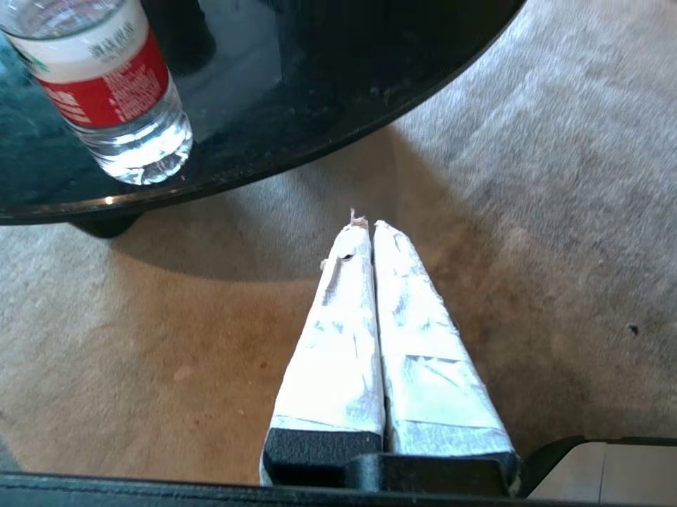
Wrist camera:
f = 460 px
Need depth of point <438, 63> from the camera. (in millimetres)
346 mm
I need to know if point <104, 267> is closer than 480 mm to the camera.
nope
Need depth of point <227, 59> from the camera. (in millimetres)
345 mm
